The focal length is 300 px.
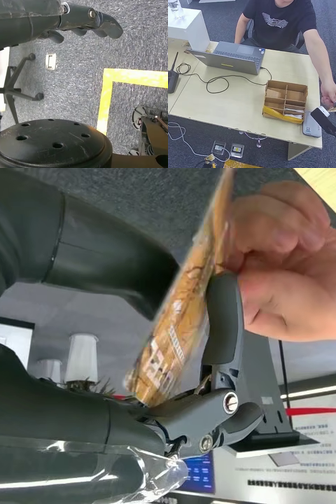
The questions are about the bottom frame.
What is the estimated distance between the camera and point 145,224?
1.490m

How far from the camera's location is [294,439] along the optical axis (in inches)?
45.26

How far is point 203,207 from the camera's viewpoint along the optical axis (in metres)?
1.374

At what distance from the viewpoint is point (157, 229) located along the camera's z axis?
1523 mm

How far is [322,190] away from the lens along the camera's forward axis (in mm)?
331

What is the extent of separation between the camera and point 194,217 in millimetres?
1439
